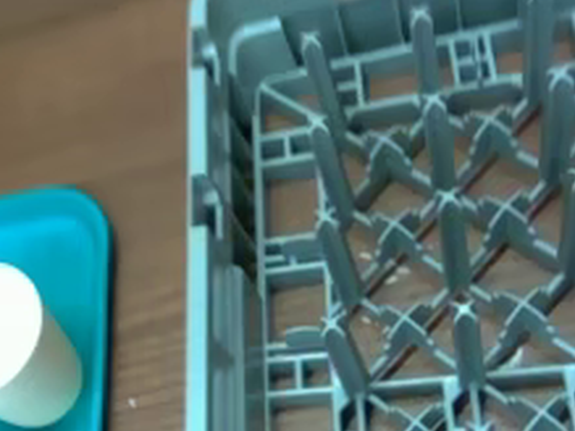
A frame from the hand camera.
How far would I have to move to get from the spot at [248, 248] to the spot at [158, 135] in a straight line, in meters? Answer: 0.134 m
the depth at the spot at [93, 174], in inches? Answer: 22.0 in
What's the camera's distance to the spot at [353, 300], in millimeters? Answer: 452 mm
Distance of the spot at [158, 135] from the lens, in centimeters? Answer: 56.3 cm
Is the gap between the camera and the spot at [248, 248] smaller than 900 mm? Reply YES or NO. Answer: YES
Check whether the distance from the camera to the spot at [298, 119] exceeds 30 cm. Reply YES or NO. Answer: YES
